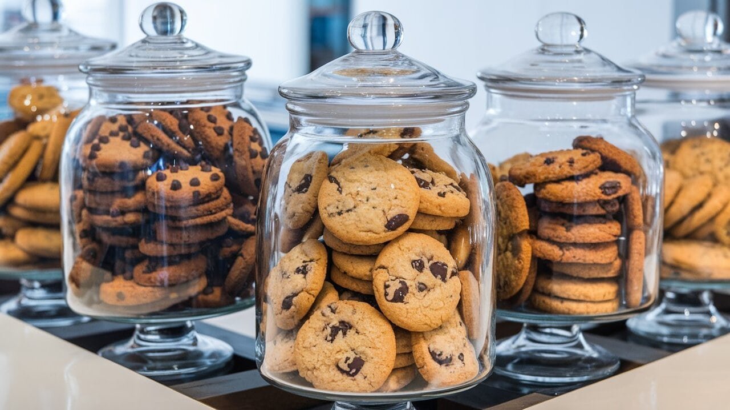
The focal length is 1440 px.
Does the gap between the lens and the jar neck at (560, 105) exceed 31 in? yes
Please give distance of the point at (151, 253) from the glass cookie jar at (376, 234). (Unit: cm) I'd say 25.8 cm.
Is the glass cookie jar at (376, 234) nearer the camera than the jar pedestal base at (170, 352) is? yes
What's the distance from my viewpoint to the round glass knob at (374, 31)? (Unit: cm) Approximately 111.7 cm.
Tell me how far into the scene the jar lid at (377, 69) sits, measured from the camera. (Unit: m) It's 1.096 m away.
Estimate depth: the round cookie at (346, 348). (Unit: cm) 104.5 cm, roughly.
